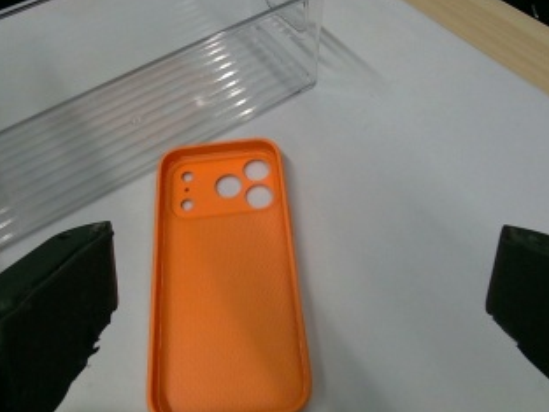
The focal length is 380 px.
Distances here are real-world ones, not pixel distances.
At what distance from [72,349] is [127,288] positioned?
14.9 cm

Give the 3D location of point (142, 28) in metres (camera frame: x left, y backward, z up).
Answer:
(0.115, -0.327, 0.155)

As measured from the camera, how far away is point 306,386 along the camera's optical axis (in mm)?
174

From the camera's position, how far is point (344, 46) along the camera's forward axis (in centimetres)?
29.8

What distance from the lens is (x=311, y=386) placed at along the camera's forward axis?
0.177 metres

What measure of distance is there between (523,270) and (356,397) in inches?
4.85

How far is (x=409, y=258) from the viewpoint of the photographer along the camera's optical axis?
20.8 centimetres

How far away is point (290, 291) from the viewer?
0.658 feet

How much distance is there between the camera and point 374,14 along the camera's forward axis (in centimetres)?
31.5

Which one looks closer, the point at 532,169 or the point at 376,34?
the point at 532,169

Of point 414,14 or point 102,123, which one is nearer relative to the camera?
point 102,123

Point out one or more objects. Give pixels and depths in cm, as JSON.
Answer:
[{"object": "orange phone case", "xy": [230, 284], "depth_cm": 20.5}]

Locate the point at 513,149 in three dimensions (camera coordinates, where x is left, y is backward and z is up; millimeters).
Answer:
(-148, -240, 35)

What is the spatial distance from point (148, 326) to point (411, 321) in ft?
0.440

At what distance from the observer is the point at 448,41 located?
0.294 meters

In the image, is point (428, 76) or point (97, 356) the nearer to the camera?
point (97, 356)

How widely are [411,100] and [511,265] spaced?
0.208 m

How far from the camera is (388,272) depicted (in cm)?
20.5
